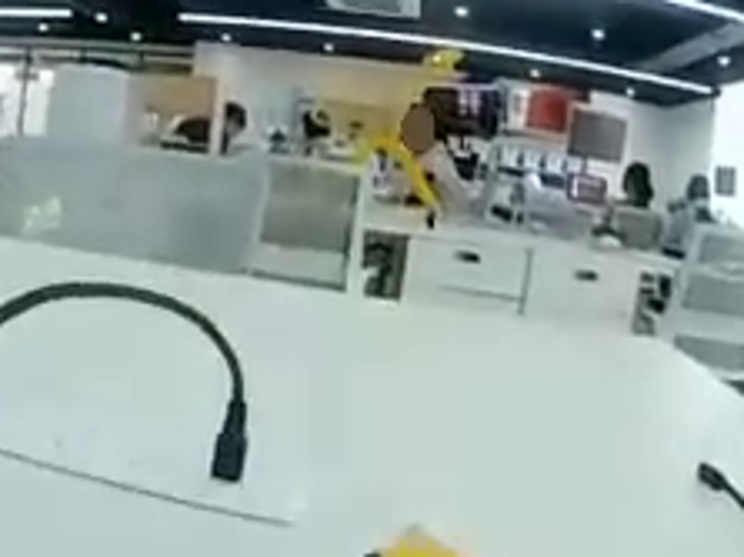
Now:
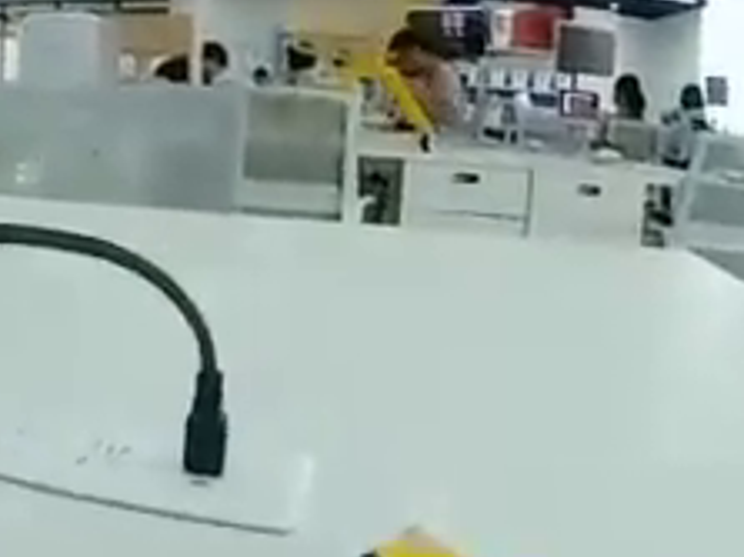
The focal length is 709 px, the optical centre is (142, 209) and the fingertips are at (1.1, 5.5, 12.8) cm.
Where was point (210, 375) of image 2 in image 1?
[238, 404]
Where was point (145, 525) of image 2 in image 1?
[156, 509]
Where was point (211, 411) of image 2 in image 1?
[236, 431]
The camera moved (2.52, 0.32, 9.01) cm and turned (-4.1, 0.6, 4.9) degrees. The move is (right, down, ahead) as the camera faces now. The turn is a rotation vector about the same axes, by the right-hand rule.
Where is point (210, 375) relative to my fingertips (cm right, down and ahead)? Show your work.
In image 1: (238, 404)
Lens distortion: too large to triangulate
Estimated depth ~ 25.8 cm
Right of the camera ~ 2.5 cm
Down from the camera ~ 6.2 cm
Offset = (right, down, depth) - fingertips = (2.5, 6.2, 25.8) - (1.1, 5.5, 12.8) = (1.4, 0.7, 13.0) cm
Is that point where the fingertips would close? no
